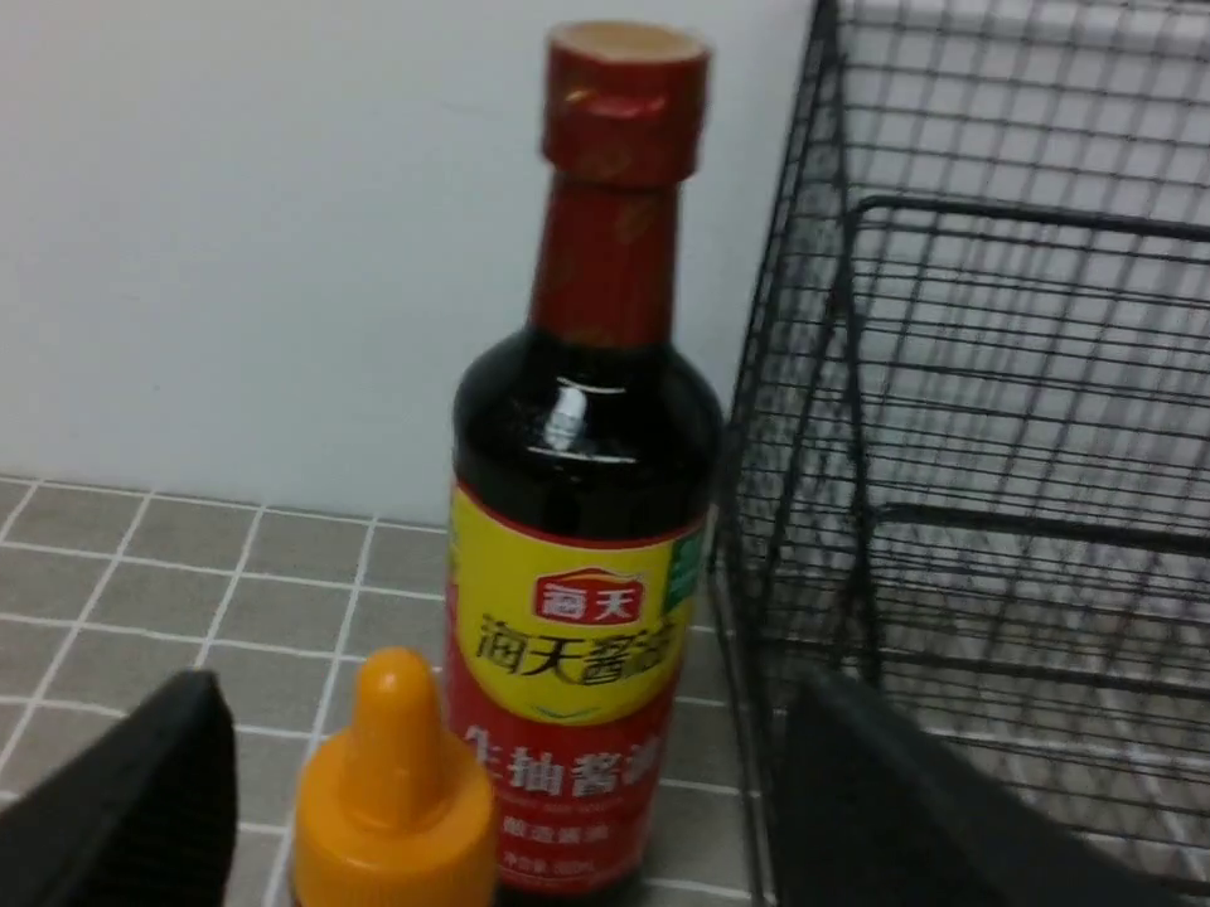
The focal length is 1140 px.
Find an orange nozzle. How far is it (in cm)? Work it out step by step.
Location: (393, 795)
Endpoints: (301, 777), (488, 777)
Size in the image = 488 - 301 = 187 px
True size: about 2.9 cm
Distance = focal length * true size / size in the image = 1140 * 2.9 / 187 = 17.7 cm
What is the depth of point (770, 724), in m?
0.359
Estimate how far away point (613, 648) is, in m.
0.268
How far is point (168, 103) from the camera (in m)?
0.407
